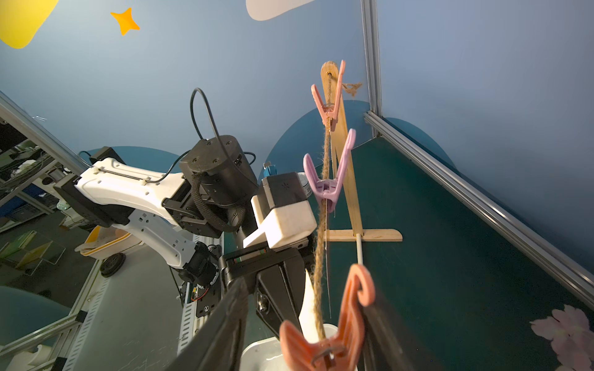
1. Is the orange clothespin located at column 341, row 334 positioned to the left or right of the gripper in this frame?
Right
